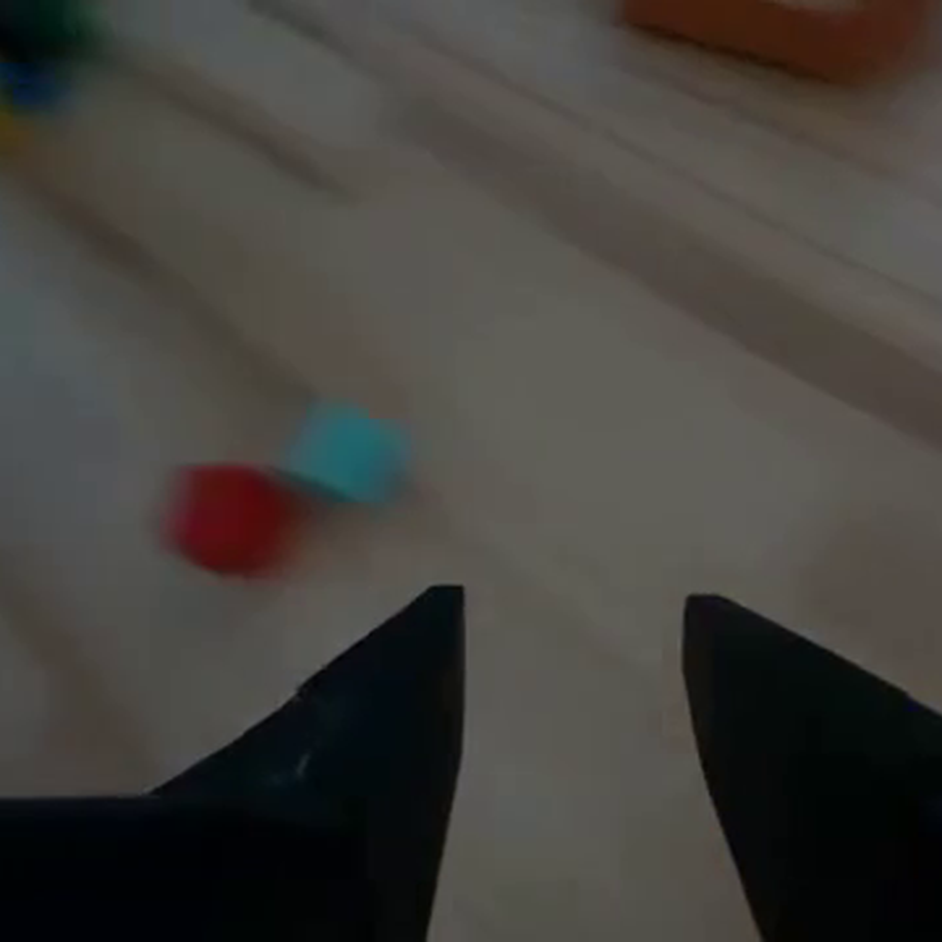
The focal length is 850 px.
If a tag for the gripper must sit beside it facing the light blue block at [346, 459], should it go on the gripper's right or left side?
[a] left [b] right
[a] left
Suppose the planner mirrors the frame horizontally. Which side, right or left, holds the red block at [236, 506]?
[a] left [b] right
[b] right
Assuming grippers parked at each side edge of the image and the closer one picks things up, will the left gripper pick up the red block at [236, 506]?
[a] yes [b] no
[a] yes
